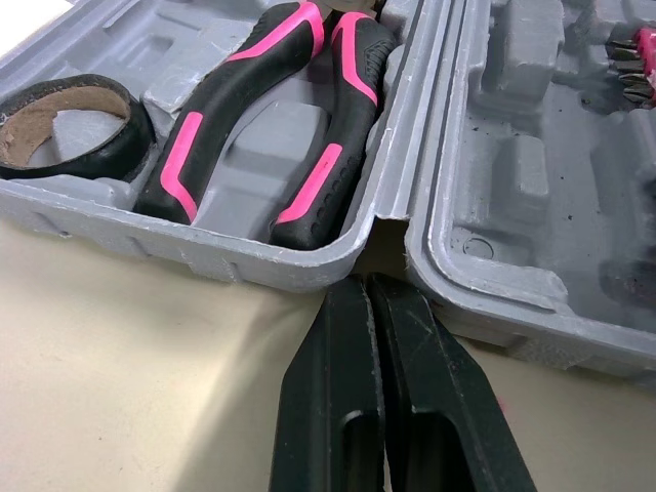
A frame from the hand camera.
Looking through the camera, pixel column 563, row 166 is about twelve centimetres away.
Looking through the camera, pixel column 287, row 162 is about eleven centimetres away.
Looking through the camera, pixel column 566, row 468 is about eight centimetres away.
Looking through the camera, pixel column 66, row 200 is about nine centimetres away.
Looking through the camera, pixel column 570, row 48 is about fifteen centimetres away.
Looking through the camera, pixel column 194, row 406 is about nine centimetres away.
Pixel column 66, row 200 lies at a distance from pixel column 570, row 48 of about seventeen centimetres.
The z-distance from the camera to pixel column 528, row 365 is nine centimetres.
